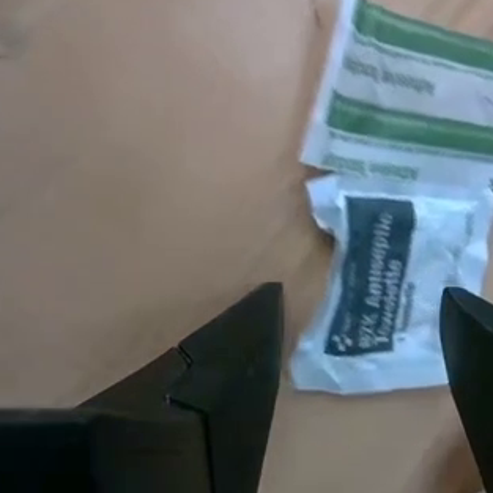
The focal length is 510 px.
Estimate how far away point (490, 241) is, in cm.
10.6
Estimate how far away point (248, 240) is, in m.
0.080
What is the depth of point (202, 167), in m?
0.074
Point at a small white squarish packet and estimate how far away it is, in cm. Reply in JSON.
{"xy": [408, 227], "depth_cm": 9.4}
